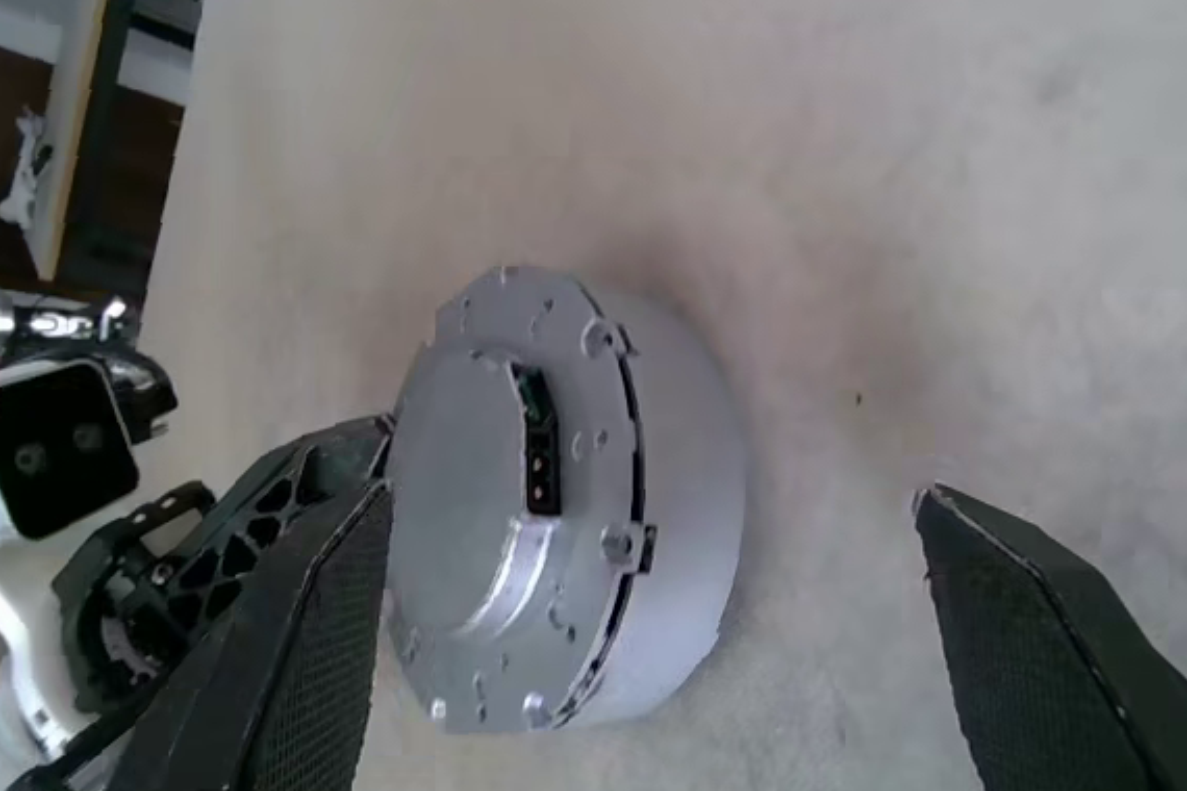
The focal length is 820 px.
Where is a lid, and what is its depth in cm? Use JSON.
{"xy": [496, 513], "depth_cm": 15.7}
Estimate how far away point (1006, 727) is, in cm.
8.1
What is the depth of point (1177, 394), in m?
0.109
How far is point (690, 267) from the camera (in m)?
0.183
